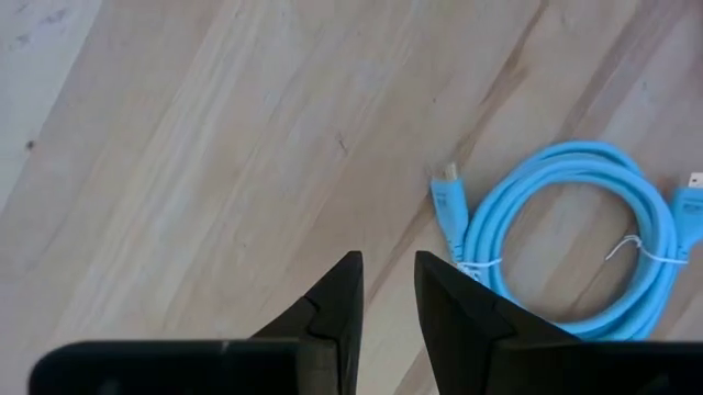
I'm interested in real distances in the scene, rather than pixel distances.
The distance of the spot at pixel [30, 70] from the spot at pixel [419, 48] is about 19.3 cm.
The spot at pixel [383, 192] and the spot at pixel [353, 353] sit about 12.5 cm from each other.
From where the picture was taken, the spot at pixel [116, 116] is about 17.8 cm away.
Comparing the spot at pixel [30, 70] with the spot at pixel [353, 353], the nearer to the camera is the spot at pixel [353, 353].
